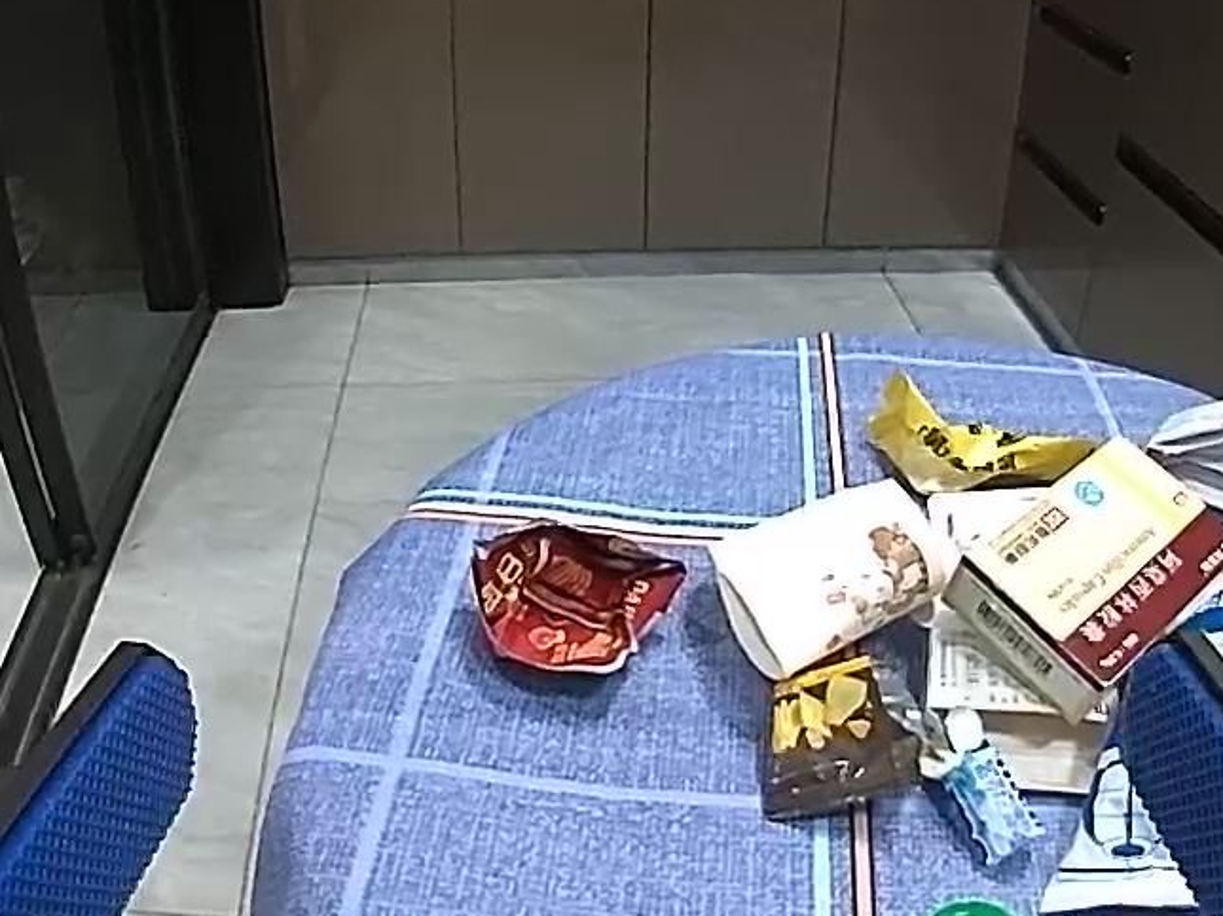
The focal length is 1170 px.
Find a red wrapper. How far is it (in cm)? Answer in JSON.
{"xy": [565, 600], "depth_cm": 46.9}
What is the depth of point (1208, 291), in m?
1.33
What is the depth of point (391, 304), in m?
1.89
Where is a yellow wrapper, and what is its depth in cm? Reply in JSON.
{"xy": [945, 454], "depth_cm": 54.6}
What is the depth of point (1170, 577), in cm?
41.2
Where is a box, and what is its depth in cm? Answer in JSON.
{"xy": [1072, 590], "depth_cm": 40.5}
